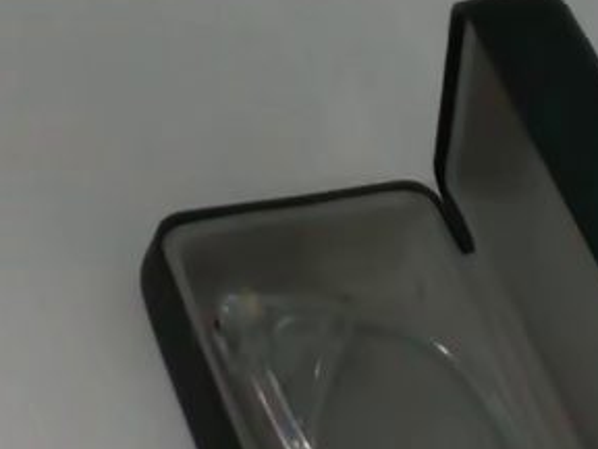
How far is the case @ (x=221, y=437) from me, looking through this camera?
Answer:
about 20.2 cm
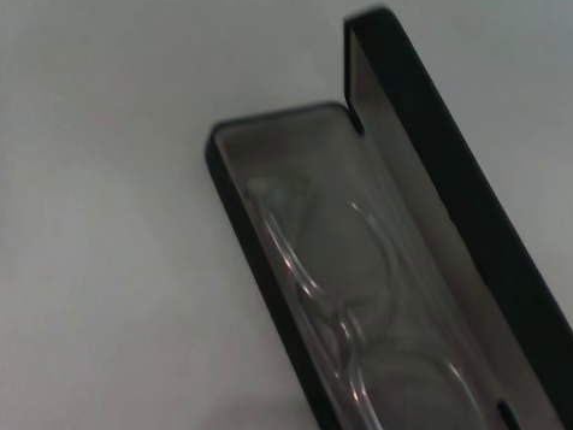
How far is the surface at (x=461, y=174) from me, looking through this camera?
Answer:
about 22.8 cm
